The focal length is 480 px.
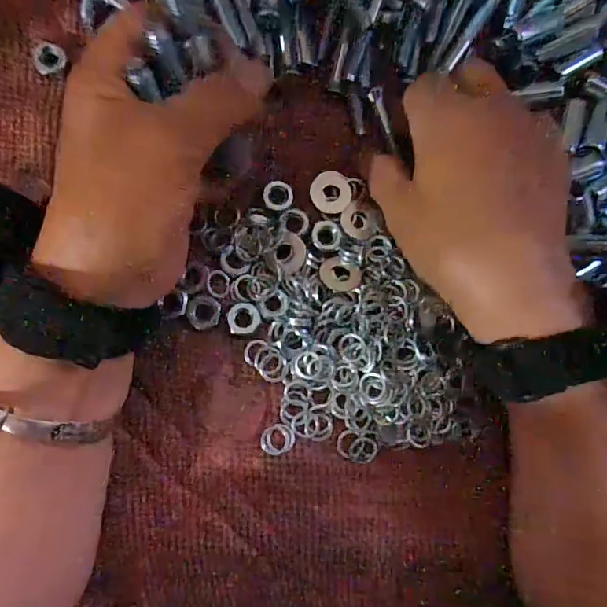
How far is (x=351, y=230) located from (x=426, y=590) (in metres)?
0.199

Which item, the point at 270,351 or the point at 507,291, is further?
the point at 270,351

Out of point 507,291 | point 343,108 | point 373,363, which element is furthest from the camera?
point 343,108

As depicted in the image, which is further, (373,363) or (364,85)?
(364,85)

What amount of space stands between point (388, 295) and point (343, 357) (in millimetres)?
39

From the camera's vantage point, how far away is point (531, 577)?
0.241 meters

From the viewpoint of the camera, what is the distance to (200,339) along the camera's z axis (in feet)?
0.782

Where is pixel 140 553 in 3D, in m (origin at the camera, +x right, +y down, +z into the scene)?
(-0.082, 0.125, 0.240)

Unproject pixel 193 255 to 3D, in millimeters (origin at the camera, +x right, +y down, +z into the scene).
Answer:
(-54, -23, 235)

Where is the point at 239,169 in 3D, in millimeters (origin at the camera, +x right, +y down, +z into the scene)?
(-33, -68, 243)

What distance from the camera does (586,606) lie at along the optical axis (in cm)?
22.9

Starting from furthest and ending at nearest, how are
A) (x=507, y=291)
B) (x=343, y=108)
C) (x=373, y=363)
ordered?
(x=343, y=108) > (x=373, y=363) > (x=507, y=291)

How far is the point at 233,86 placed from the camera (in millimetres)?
243

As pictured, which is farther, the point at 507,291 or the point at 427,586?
the point at 427,586

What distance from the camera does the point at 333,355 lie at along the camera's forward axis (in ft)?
0.775

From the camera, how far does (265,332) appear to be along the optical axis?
24.3 cm

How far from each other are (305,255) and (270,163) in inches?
2.05

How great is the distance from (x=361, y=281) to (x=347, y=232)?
2.9cm

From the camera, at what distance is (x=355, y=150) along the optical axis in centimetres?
26.0

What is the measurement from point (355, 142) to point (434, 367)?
12.8 centimetres

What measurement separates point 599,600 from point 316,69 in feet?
0.985

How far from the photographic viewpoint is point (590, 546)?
231mm

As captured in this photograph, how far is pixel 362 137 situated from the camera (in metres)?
0.261
